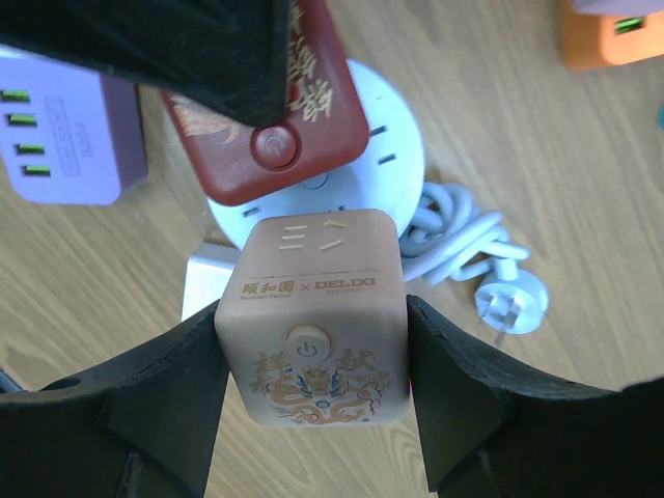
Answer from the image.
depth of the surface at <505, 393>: 6.2 centimetres
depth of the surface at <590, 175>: 22.2 centimetres
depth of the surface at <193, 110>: 11.9 centimetres
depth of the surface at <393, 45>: 19.7 centimetres
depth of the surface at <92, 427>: 6.3 centimetres
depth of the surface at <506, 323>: 22.2 centimetres
